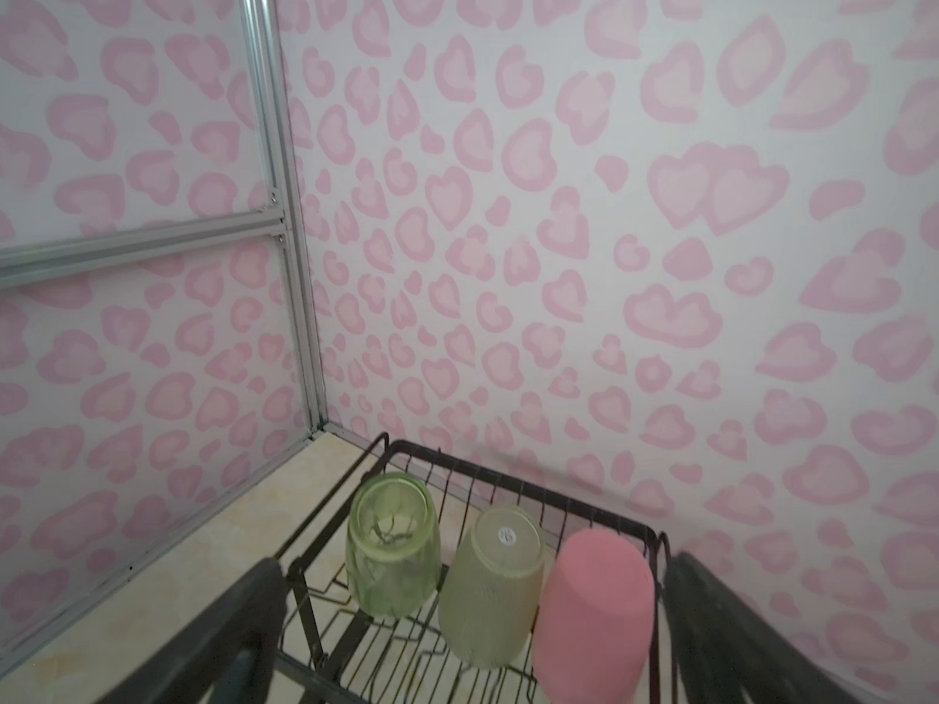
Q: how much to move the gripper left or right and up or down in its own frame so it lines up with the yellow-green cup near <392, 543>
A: 54 mm to the left and 153 mm down
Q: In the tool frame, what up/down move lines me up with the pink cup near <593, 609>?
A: 147 mm down
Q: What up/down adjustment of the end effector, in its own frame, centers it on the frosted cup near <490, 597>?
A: 168 mm down
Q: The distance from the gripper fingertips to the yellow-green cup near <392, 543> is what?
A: 211 mm
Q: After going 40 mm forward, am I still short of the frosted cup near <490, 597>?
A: Yes
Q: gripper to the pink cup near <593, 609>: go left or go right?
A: Right
